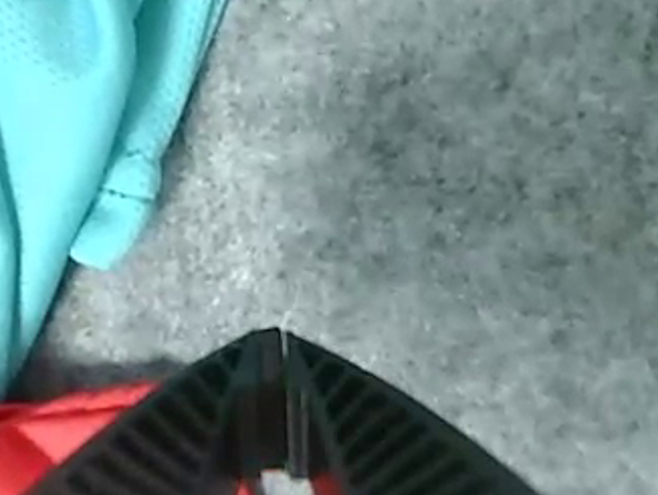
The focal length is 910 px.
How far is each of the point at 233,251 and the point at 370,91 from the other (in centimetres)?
3.3

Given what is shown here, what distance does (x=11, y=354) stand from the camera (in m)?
0.14

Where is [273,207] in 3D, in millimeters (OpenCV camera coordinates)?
(-9, -6, 142)

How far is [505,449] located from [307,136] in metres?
0.06

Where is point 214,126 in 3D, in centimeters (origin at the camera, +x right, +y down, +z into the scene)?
(-1.8, -1.9, 14.1)

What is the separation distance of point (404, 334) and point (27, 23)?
0.07 m

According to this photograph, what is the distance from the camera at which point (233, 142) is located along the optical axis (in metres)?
0.14

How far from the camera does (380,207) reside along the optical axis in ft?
0.46

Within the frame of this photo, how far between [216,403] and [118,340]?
0.137ft

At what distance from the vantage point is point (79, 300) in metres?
0.15

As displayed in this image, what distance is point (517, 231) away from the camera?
137mm

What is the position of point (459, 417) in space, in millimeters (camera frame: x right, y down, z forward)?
(20, 26, 143)

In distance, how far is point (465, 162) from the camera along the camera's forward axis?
137mm

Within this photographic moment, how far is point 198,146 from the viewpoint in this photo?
0.464 feet

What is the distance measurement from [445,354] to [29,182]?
0.218 feet

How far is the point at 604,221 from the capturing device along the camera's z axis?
0.14m

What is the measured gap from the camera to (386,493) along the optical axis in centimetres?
9.7
